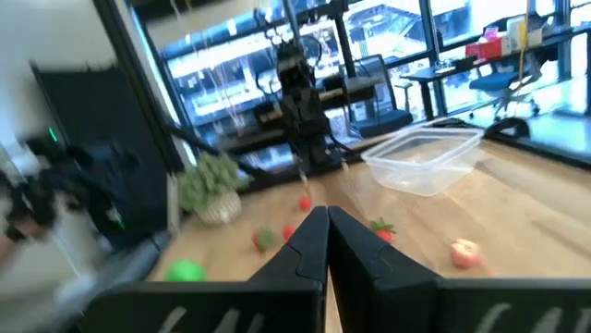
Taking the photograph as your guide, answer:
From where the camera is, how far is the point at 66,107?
2093mm

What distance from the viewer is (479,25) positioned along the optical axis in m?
3.157

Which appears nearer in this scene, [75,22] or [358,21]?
[75,22]

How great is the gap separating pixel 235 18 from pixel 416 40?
76.67 inches

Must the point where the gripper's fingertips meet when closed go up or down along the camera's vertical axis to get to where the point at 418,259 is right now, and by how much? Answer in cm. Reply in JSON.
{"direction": "down", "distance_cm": 9.5}

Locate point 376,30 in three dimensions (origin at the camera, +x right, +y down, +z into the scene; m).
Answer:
(0.810, -1.494, 3.237)

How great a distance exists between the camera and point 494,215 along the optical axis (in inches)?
16.06

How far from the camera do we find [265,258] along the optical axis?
1.546 feet

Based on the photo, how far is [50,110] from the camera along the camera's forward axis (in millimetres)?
2118

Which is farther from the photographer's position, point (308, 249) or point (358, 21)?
point (358, 21)

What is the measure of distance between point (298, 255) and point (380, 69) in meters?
3.196

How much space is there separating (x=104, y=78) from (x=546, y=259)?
2.669 metres

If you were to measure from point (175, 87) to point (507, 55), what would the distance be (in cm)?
318.6

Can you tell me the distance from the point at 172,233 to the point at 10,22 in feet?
8.135

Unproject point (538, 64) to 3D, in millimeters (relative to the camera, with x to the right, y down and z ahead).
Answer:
(2281, -995, 2850)

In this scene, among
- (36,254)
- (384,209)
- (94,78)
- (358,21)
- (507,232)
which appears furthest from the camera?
(358,21)

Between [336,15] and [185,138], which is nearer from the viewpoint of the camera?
[185,138]

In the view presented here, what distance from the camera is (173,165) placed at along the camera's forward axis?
0.723 meters

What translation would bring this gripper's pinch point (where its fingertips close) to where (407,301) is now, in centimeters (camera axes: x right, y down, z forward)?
(0.4, 0.0, -6.7)

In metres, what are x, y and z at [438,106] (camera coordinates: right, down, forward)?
(1.512, -0.674, 3.303)

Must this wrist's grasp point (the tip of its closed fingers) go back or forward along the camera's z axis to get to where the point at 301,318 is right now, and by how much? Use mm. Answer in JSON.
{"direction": "back", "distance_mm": 73}

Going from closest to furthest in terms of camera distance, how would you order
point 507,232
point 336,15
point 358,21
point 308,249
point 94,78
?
point 308,249
point 507,232
point 336,15
point 94,78
point 358,21

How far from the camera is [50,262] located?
6.314 feet

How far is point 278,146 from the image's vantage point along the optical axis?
1181 millimetres

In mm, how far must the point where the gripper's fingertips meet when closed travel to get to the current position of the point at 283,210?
524

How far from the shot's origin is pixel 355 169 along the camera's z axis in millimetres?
727

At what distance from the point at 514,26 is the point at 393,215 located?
2.519 meters
